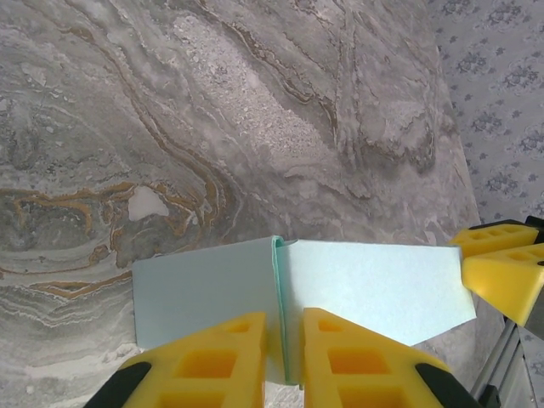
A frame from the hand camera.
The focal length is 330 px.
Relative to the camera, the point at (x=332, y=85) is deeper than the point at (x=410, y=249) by 16 cm.
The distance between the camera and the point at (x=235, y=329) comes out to 8 cm.
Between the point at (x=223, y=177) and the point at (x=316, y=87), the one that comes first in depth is the point at (x=223, y=177).
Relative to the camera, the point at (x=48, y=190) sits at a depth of 14 cm.
